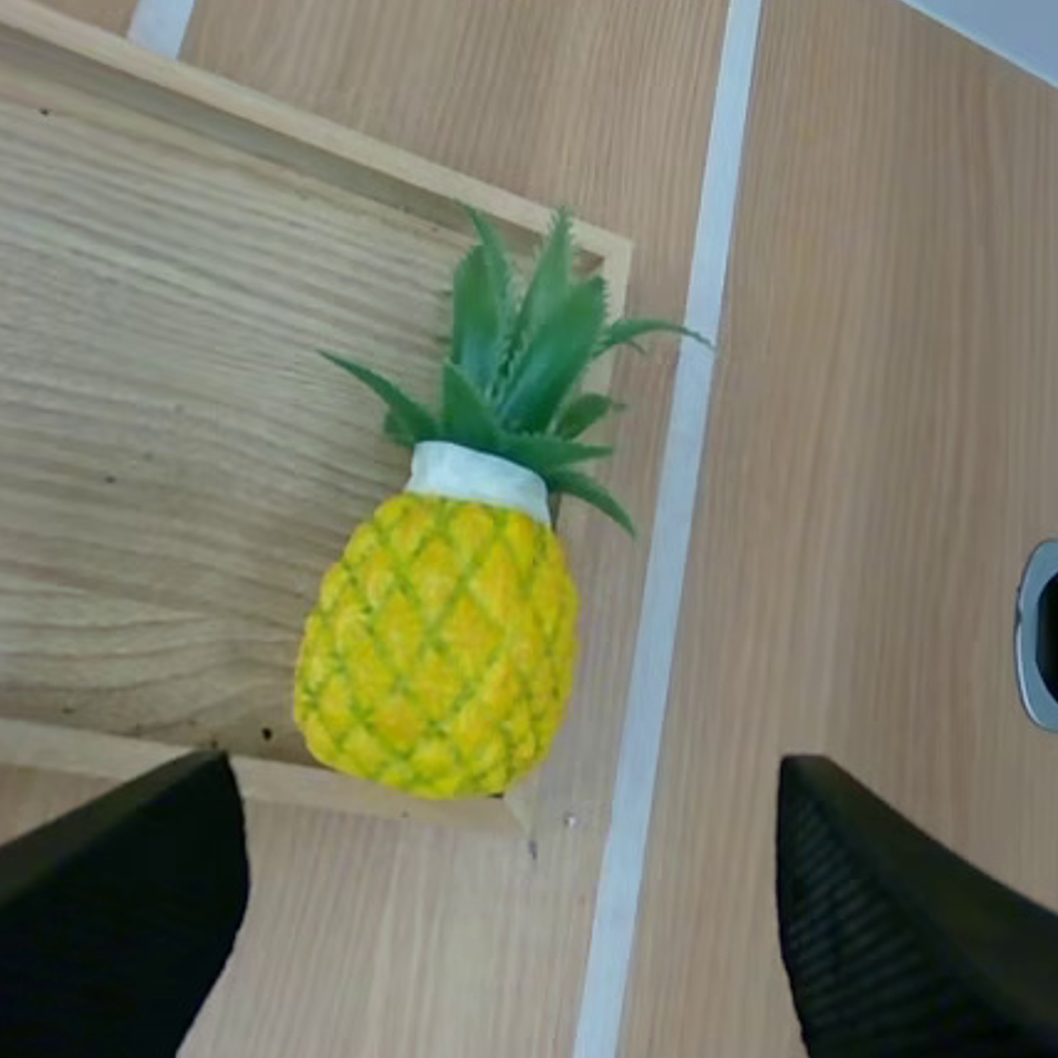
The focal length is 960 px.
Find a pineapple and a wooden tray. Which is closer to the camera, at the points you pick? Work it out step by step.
Pineapple: at (432, 682), depth ≈ 18.2 cm
Wooden tray: at (102, 467), depth ≈ 21.7 cm
Comparison: 18.2 < 21.7
Answer: pineapple
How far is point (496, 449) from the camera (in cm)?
20.3
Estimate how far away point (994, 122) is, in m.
0.37
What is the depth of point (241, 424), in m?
0.23
